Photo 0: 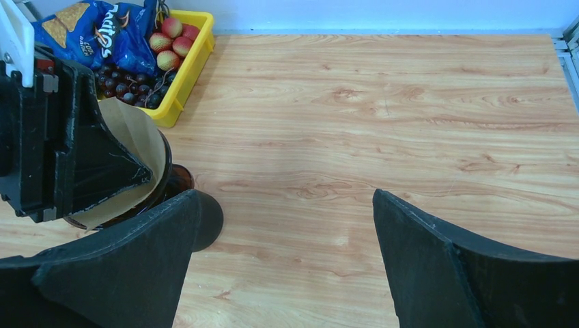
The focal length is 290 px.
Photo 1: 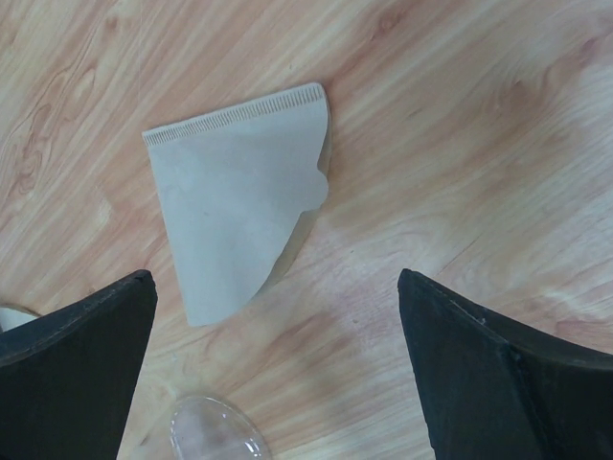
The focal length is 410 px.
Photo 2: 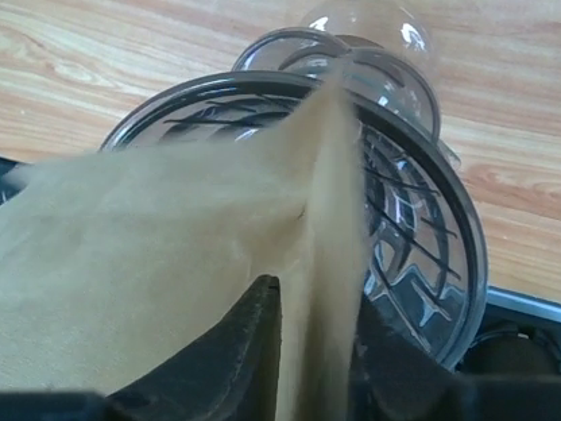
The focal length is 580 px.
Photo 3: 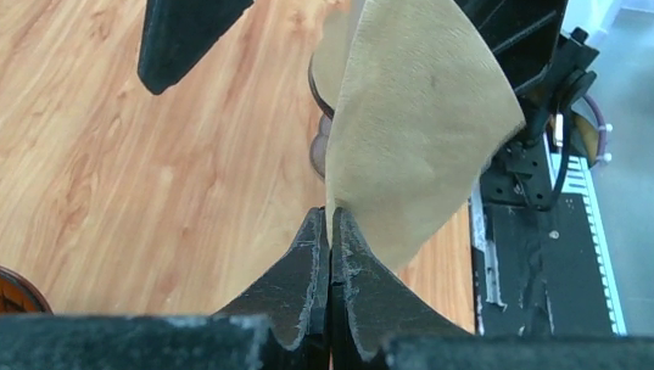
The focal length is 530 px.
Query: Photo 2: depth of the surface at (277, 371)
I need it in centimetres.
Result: around 11.6 cm
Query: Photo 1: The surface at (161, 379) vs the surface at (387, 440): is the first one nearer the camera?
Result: no
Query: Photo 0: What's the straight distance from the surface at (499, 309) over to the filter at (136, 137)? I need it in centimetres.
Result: around 28.0 cm
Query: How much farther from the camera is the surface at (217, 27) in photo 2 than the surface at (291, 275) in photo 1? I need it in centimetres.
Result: 11.8 cm
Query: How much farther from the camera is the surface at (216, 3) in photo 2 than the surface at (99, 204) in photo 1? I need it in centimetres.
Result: 6.1 cm
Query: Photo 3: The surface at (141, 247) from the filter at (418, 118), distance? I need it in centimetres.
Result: around 39.1 cm
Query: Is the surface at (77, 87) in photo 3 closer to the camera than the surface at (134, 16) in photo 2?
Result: no
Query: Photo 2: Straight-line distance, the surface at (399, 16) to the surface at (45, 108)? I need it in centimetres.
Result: around 23.5 cm
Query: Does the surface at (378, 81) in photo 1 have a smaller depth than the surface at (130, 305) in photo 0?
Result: no
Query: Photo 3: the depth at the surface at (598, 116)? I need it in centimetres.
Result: around 57.5 cm
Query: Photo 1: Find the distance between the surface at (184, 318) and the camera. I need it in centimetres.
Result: around 25.8 cm
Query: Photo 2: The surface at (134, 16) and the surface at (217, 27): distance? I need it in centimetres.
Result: around 5.1 cm
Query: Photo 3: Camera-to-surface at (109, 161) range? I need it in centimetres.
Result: around 51.1 cm
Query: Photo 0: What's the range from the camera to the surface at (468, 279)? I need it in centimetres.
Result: around 7.0 cm
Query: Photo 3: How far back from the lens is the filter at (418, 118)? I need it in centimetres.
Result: around 12.8 cm
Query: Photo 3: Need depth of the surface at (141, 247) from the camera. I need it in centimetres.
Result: around 46.6 cm
